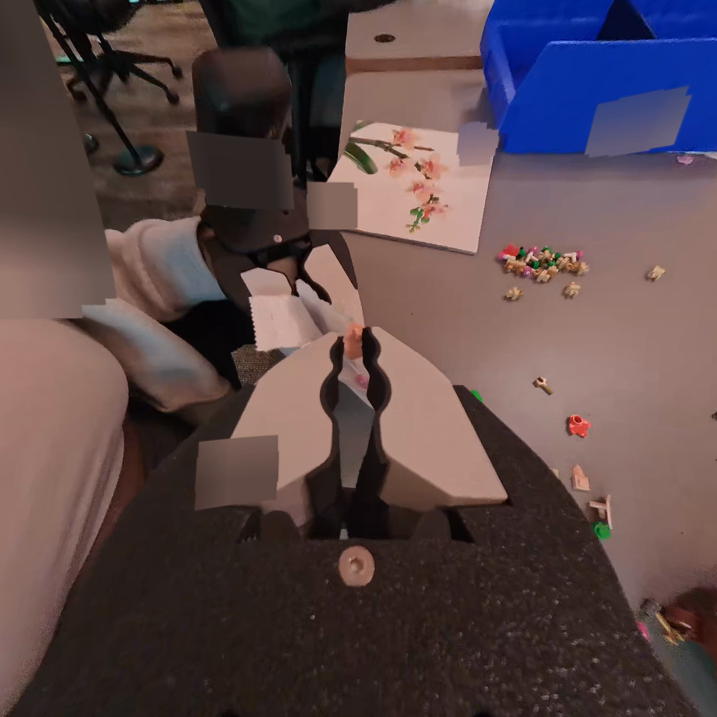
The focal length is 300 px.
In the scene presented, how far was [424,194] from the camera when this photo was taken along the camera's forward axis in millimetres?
332

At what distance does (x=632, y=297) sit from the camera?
26.4 centimetres

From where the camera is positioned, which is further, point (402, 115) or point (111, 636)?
point (402, 115)

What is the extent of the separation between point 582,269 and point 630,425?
0.459ft

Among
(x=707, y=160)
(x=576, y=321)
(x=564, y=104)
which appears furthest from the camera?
(x=707, y=160)

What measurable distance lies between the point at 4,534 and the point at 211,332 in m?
0.200

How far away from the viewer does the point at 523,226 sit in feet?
1.010

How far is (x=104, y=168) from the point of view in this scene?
159.3cm

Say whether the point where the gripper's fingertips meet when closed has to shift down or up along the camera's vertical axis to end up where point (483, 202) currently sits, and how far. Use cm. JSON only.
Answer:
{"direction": "up", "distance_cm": 15.7}

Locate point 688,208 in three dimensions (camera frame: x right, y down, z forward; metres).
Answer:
(0.342, -0.156, 0.312)

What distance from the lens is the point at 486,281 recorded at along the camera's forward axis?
277mm

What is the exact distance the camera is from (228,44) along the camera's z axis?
63.9 cm

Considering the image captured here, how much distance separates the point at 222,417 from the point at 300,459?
0.027 metres

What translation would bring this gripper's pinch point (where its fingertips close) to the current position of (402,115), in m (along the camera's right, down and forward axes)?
(0.061, -0.318, 0.263)

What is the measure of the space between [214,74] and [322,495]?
172 mm

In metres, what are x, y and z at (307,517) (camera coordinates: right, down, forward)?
(-0.012, 0.038, 0.073)

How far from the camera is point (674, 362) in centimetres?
23.5

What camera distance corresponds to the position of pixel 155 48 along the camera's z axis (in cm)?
228.9

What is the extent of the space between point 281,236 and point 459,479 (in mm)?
196

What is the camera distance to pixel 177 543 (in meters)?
0.056

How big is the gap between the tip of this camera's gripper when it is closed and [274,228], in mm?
118

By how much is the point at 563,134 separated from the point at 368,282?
29.0 cm

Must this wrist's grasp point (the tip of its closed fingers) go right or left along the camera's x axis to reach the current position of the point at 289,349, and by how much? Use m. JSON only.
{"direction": "left", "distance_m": 0.043}

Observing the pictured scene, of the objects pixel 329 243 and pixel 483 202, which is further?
pixel 483 202

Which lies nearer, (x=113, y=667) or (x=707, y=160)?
(x=113, y=667)

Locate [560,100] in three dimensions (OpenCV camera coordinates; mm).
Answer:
(204, -261, 305)

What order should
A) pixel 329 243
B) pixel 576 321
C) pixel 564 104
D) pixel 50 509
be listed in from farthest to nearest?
pixel 564 104, pixel 576 321, pixel 329 243, pixel 50 509
